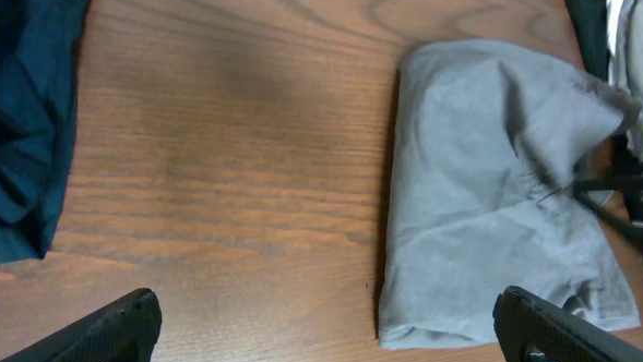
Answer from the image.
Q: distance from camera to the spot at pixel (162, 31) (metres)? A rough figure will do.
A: approx. 0.30 m
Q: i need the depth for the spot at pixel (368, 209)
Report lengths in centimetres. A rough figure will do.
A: approx. 33 cm
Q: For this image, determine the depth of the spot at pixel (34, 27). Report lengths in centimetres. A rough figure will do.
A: approx. 25 cm
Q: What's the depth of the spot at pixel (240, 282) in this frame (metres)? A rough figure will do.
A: approx. 0.28 m
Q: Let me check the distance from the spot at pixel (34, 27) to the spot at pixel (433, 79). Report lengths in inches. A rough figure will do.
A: approx. 12 in
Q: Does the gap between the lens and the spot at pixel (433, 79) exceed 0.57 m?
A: no
